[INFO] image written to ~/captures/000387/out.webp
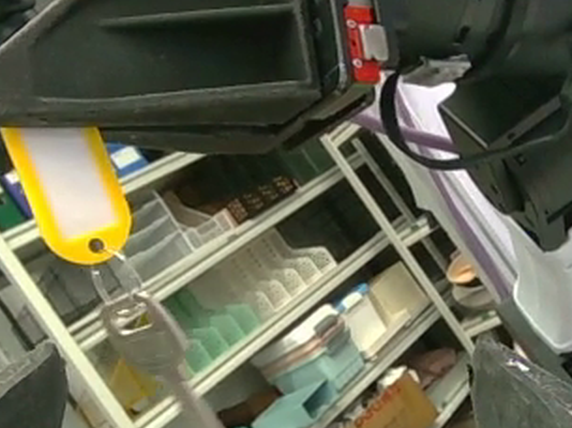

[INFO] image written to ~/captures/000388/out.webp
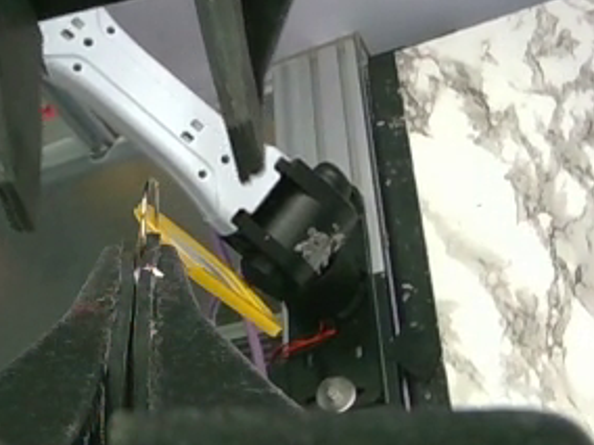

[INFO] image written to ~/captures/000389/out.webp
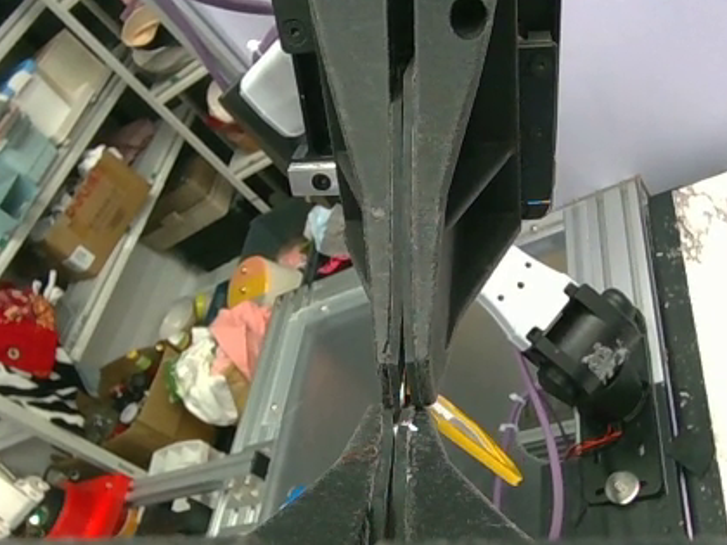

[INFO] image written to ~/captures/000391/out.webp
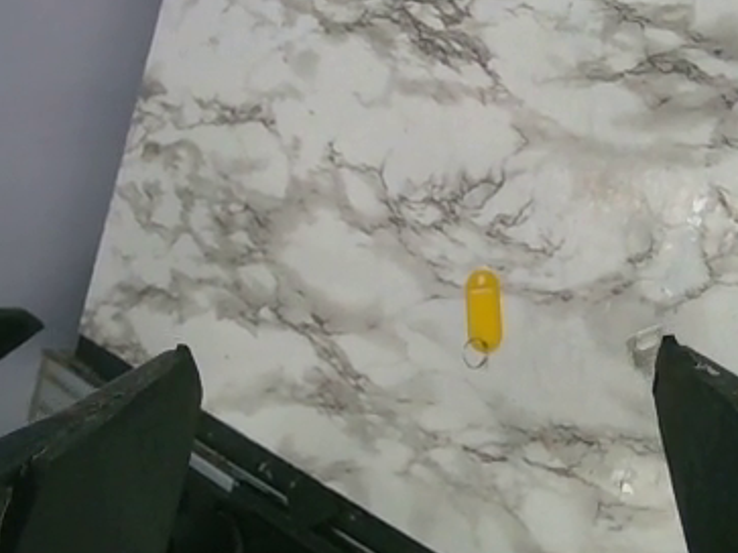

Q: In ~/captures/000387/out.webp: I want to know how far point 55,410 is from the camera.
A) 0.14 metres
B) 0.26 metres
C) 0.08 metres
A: A)
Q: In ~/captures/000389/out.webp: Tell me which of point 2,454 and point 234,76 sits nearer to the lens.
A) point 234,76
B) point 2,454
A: A)
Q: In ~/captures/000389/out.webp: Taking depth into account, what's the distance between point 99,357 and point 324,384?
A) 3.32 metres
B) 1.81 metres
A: B)
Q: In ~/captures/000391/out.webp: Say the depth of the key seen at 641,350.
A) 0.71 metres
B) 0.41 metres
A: B)
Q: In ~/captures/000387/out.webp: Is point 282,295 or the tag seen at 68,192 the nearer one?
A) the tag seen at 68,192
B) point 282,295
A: A)
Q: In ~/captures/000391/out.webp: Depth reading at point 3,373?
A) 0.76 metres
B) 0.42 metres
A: A)
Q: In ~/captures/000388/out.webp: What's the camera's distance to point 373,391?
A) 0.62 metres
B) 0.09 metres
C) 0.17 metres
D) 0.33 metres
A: A)
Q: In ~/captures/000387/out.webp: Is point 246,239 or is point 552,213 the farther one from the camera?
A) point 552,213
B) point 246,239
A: B)
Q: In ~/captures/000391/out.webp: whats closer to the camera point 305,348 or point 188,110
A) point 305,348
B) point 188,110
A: A)
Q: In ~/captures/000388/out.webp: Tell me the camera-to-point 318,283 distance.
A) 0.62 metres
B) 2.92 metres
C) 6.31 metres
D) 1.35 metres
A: A)
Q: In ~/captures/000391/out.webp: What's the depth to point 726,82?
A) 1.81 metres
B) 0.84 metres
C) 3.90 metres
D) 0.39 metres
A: D)
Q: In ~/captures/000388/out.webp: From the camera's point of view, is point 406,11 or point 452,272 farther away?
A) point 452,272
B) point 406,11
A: B)
